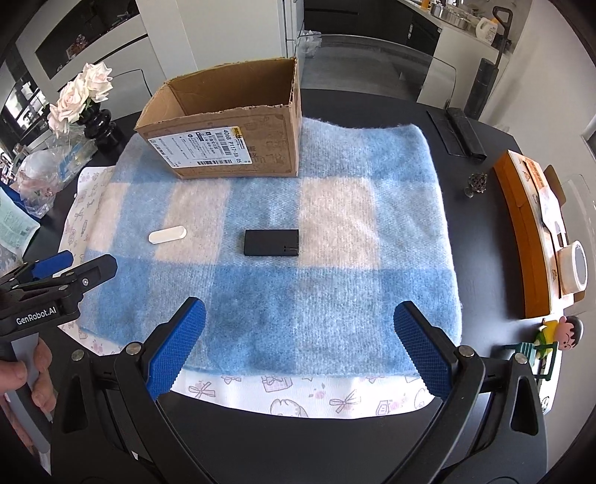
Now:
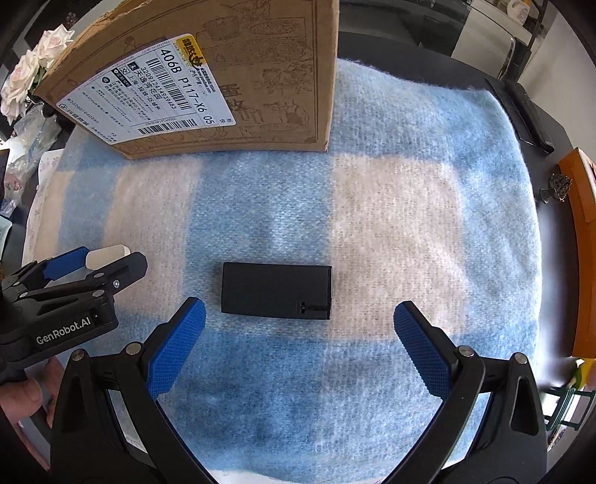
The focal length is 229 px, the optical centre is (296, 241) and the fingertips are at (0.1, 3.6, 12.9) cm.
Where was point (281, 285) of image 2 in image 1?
[274, 239]
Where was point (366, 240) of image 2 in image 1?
[316, 218]
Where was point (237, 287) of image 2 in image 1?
[252, 241]
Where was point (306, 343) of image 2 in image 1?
[286, 268]
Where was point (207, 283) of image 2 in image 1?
[235, 242]
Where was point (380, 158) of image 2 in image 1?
[326, 178]
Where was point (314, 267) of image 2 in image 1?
[290, 230]
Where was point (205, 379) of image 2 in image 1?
[231, 293]
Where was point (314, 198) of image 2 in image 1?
[290, 199]
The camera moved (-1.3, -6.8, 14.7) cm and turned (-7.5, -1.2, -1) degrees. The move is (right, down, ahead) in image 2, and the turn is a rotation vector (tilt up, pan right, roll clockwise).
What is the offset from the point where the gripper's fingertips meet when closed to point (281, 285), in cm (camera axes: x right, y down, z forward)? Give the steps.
In image 1: (274, 239)
Lens distortion: small
With the camera's turn undone = (274, 239) rotated by (7.5, 1.2, 1) degrees = (279, 208)
Shift in y = 208 − 285 = -77 px
Pixels from centre = 208 − 241 = -33 px
Depth = (focal length × move down − pixels from centre × move ahead) ÷ shift = (229 × (-6.8) − (-33) × 14.7) ÷ (-77) = (-1557.2 − (-485.1)) ÷ (-77) = -1072.1 ÷ (-77) = 13.9 cm
Right of the camera = (x − centre x) × depth ÷ focal length = (281 − 296) × 13.9 ÷ 229 = -0.9 cm
Down from the camera = (y − centre y) × depth ÷ focal length = (285 − 241) × 13.9 ÷ 229 = 2.7 cm
Offset = (right, down, depth) − fingertips = (-0.9, 2.7, 13.9) − (0.1, 3.6, 12.9) = (-1.0, -0.9, 1.0) cm
Would the fingertips close on that exact spot? maybe
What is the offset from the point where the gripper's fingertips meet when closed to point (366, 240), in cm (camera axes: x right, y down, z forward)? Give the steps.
In image 1: (316, 218)
Lens distortion: small
With the camera's turn undone = (316, 218) rotated by (7.5, 1.2, 1) degrees = (322, 187)
Shift in y = 187 − 240 = -53 px
Pixels from centre = 187 − 241 = -54 px
Depth = (focal length × move down − pixels from centre × move ahead) ÷ shift = (229 × (-6.8) − (-54) × 14.7) ÷ (-53) = (-1557.2 − (-793.8)) ÷ (-53) = -763.4 ÷ (-53) = 14.4 cm
Right of the camera ≈ 4.6 cm
Down from the camera ≈ -0.1 cm
Offset = (right, down, depth) − fingertips = (4.6, -0.1, 14.4) − (0.1, 3.6, 12.9) = (4.5, -3.7, 1.5) cm
Would the fingertips close on that exact spot? no
